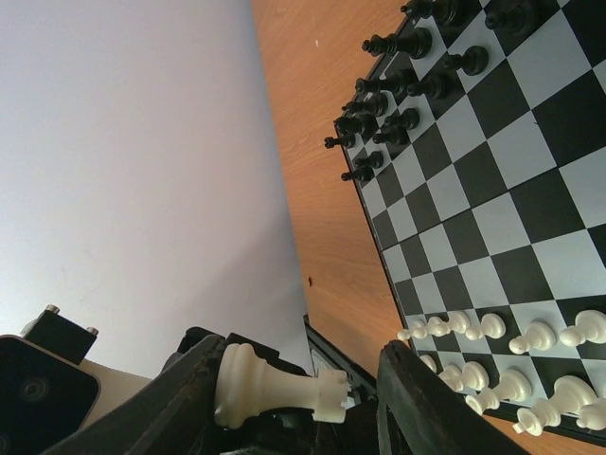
- What's the approach distance from the fingertips to the board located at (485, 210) (m)? Leave out the unit.
= 0.14
- Say whether the arm needs to shift left or right to align with the board.
= right
